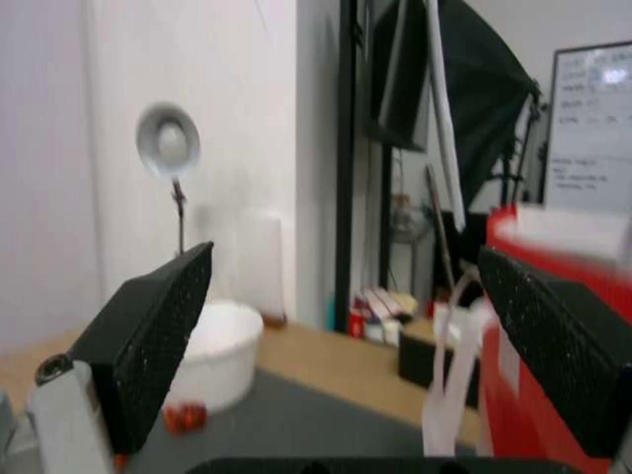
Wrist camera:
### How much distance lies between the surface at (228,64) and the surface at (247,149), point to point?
About 19.3 centimeters, straight-line.

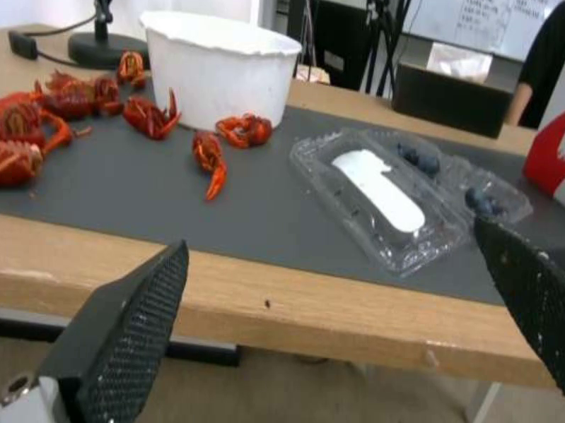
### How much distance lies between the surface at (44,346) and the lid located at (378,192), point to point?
About 122.7 centimeters, straight-line.

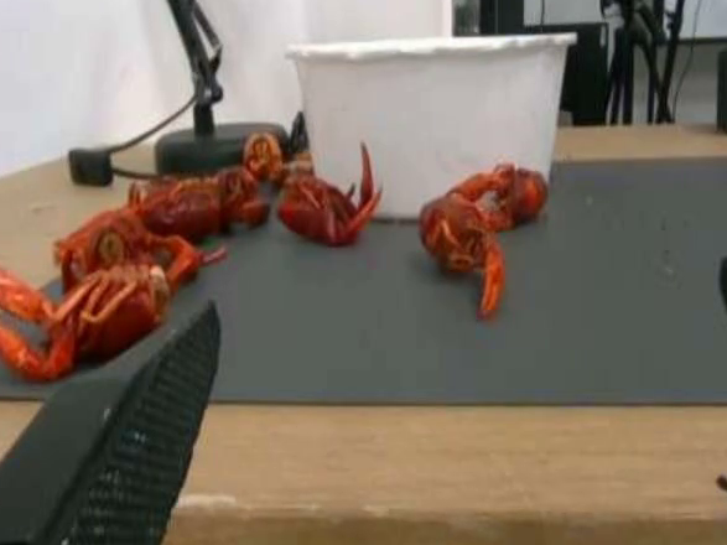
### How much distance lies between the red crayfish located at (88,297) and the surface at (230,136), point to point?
About 40.2 centimeters, straight-line.

